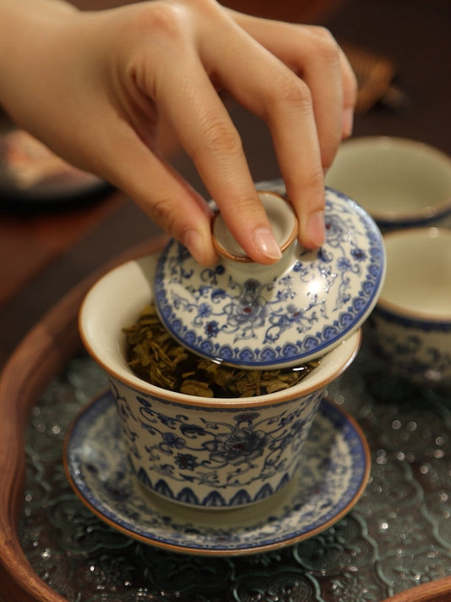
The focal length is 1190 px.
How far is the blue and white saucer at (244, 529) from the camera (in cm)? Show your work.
Endpoints: (63, 468), (369, 475)
Actual span: about 11.2 cm
Span in the image = sqrt((369 - 63)^2 + (475 - 468)^2) = 306 px
Depth = focal length * actual span / span in the image = 1190 * 11.2 / 306 = 43.6 cm
